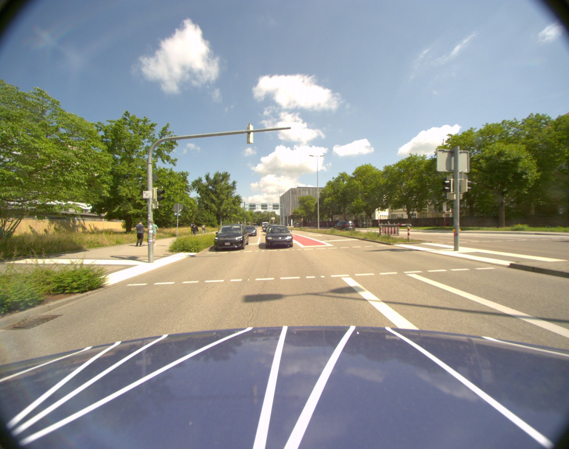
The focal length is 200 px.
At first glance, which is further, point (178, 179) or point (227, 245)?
point (178, 179)

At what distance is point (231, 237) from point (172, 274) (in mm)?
4973

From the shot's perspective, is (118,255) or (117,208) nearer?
(118,255)

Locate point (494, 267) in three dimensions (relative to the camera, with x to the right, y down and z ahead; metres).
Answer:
(6.66, 1.29, 6.37)

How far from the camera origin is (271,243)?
39.1ft

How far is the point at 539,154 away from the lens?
30.0 metres

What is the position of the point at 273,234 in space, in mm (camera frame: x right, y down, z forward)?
(-792, 486, 13210)

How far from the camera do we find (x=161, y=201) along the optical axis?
837cm

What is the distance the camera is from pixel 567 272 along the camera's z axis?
516 cm

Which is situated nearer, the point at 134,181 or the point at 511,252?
the point at 511,252

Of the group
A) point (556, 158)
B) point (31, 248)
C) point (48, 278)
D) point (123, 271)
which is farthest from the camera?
point (556, 158)

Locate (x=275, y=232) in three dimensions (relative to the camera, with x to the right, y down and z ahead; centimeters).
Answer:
(-74, 40, 1523)

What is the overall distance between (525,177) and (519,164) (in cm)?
157

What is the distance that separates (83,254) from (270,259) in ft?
33.6

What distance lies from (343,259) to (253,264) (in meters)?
3.94

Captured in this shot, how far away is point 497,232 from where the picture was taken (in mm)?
19962

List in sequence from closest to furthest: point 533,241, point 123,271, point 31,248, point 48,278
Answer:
1. point 48,278
2. point 123,271
3. point 31,248
4. point 533,241

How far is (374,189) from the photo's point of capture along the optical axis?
47.8m

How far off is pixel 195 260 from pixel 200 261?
487 mm

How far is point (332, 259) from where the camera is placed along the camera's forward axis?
880cm

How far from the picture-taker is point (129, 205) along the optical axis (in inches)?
779

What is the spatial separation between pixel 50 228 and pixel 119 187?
10821 millimetres

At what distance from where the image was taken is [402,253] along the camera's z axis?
9812 millimetres
